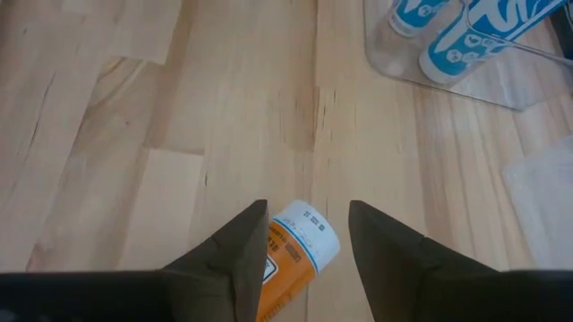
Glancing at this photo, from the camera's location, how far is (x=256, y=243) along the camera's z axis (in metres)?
0.077

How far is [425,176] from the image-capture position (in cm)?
28.4

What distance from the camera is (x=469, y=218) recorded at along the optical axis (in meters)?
0.280

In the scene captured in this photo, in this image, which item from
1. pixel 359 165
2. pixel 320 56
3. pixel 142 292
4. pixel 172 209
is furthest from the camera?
pixel 320 56

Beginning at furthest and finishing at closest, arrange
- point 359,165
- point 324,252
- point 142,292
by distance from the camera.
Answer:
point 359,165 → point 324,252 → point 142,292

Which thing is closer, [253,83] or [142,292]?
[142,292]

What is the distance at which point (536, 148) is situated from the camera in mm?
341

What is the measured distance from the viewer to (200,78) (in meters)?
0.258

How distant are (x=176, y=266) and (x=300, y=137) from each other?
8.27 inches

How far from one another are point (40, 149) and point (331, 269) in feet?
0.762

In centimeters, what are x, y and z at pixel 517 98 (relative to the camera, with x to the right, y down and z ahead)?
(29.4, -8.2, 36.2)

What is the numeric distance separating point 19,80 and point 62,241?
0.130 metres

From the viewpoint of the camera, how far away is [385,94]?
30.8cm

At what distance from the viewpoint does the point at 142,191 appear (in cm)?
21.3

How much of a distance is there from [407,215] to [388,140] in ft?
0.243

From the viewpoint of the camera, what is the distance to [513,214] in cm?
29.7

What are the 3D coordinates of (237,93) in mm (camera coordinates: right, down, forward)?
(-42, -64, 262)

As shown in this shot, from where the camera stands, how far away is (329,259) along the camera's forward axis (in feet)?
0.625

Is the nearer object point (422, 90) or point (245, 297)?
point (245, 297)

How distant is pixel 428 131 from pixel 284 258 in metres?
0.221

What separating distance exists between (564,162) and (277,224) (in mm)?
377

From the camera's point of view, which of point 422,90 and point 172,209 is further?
point 422,90

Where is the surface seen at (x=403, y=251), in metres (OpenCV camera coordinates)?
(0.028, 0.020, 0.067)
